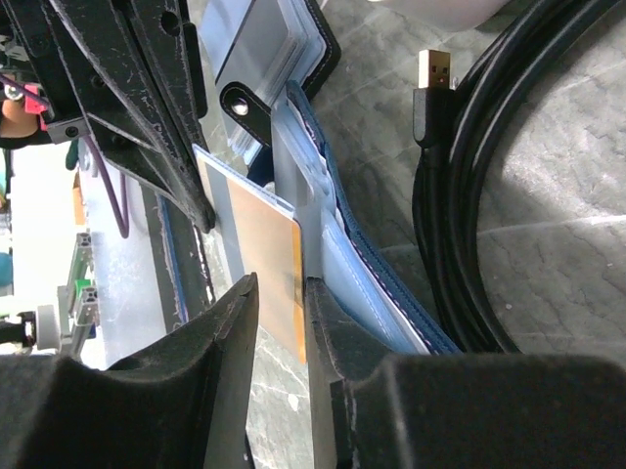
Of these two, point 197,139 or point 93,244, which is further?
point 93,244

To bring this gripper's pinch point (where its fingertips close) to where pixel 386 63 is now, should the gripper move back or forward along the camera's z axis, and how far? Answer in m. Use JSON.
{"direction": "forward", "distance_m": 0.036}

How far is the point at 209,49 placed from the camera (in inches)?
12.27

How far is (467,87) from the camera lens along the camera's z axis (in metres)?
0.145

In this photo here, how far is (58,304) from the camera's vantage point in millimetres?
990

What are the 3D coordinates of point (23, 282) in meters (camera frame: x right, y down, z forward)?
(-1.701, 0.285, 2.413)

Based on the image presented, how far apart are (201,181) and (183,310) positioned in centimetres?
25.1

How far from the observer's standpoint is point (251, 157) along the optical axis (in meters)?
0.269

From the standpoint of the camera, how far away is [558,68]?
0.129 meters

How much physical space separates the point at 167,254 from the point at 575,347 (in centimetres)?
36.7

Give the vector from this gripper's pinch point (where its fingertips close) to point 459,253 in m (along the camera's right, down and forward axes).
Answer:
(0.061, -0.012, -0.003)

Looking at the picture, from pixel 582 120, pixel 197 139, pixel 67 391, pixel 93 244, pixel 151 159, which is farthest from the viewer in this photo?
pixel 93 244

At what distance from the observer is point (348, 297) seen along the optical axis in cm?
13.7

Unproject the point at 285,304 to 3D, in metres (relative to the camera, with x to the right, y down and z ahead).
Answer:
(-0.010, 0.025, 0.155)

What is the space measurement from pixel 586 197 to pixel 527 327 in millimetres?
44

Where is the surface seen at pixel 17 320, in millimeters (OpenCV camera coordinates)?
(-701, 205, 970)

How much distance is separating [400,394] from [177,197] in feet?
0.544

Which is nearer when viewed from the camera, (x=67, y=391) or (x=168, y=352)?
(x=67, y=391)

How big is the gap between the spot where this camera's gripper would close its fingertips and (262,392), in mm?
156

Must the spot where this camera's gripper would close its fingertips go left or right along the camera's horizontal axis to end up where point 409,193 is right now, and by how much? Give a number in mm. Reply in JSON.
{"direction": "right", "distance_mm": 51}

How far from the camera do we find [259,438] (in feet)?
0.924

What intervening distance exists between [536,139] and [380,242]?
7.6 cm

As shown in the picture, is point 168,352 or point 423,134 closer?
point 168,352

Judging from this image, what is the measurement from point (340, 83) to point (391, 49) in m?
0.034

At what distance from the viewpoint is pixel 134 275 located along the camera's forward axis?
21.23 inches

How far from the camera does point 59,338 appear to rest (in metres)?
0.980

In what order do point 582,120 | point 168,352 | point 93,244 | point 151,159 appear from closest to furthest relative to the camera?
point 168,352, point 582,120, point 151,159, point 93,244
